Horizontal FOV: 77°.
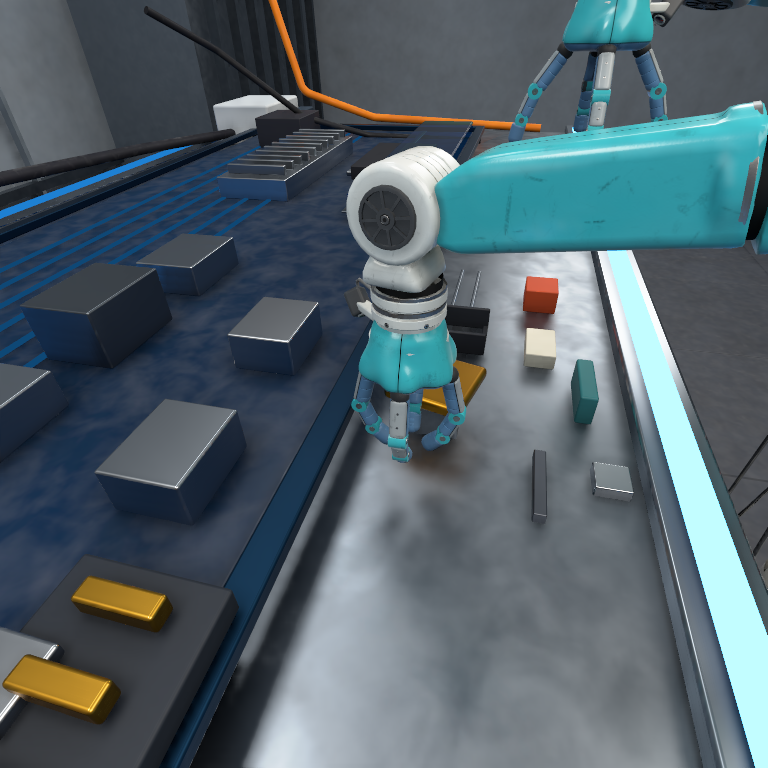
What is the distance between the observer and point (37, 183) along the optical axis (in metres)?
2.635

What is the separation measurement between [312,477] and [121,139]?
3.564 metres

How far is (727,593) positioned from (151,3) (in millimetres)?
3500

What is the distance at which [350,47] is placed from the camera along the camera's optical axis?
4.156m

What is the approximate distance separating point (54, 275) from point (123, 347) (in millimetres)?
347

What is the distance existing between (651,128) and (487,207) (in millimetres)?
88

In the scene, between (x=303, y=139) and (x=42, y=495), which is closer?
(x=42, y=495)

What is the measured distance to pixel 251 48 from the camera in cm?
320.5

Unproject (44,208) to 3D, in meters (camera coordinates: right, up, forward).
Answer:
(-0.912, 0.471, 1.282)

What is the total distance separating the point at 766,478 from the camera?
63.32 inches

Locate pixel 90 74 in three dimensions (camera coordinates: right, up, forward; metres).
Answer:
(-1.816, 1.915, 2.954)

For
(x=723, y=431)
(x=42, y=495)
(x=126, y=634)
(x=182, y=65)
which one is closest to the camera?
(x=126, y=634)

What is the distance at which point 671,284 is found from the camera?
9.052 ft

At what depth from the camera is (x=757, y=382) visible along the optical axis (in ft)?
6.626

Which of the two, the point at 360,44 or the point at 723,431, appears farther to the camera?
the point at 360,44

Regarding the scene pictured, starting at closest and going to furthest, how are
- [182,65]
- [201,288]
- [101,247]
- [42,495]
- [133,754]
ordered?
[133,754] < [42,495] < [201,288] < [101,247] < [182,65]

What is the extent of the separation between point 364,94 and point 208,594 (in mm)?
4894

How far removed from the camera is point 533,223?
27.4 cm

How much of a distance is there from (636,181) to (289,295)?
577 mm

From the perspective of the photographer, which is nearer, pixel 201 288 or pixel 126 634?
pixel 126 634

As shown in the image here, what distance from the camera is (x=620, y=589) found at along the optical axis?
0.400m

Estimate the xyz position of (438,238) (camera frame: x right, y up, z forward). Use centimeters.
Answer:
(3.5, 9.3, 30.6)

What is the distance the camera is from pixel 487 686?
0.345 meters
